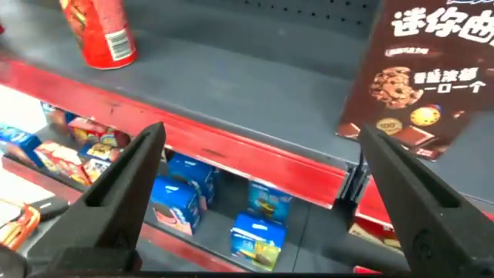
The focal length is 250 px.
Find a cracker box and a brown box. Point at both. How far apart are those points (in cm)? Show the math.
Cracker box: pixel (258, 234), depth ≈ 46.9 cm
Brown box: pixel (424, 81), depth ≈ 18.1 cm
Difference across the image ≈ 24.4 cm
Depth difference = 46.9 - 18.1 = 28.8 cm
Straight-line distance = √(difference across the image² + depth difference²) = √(24.4² + 28.8²) = 37.7 cm
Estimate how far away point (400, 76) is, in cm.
18.5
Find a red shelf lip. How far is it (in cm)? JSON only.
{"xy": [213, 263], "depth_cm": 57.2}
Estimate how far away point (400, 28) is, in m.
0.17
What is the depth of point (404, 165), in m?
0.09
